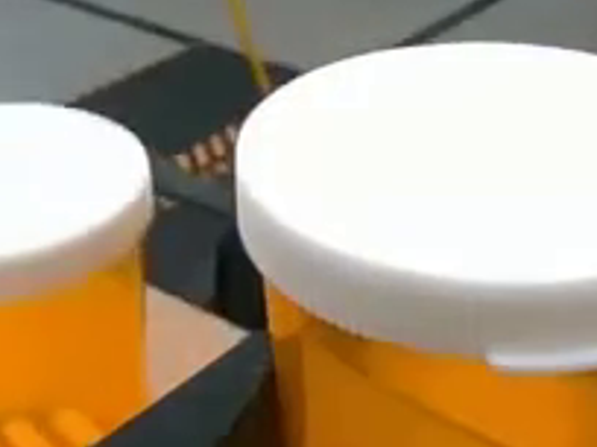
Question: Is the spot at pixel (x=51, y=346) nearer the camera than the spot at pixel (x=493, y=398) is? Return a boolean.
Answer: false

Question: Is the spot at pixel (x=390, y=252) nearer the camera than the spot at pixel (x=496, y=13) is? Return a boolean.
Answer: true

Question: Is the spot at pixel (x=276, y=106) nearer the camera than the spot at pixel (x=24, y=208) is? Return a boolean.
Answer: true

Question: What's the z-distance of the spot at pixel (x=510, y=1) from the camera (inches)? Roughly is fine.
Answer: 130 inches from the camera.

Question: need distance the spot at pixel (x=496, y=13) to the spot at pixel (x=493, y=398)
Use inches. Roughly is fine.
Answer: Close to 128 inches.

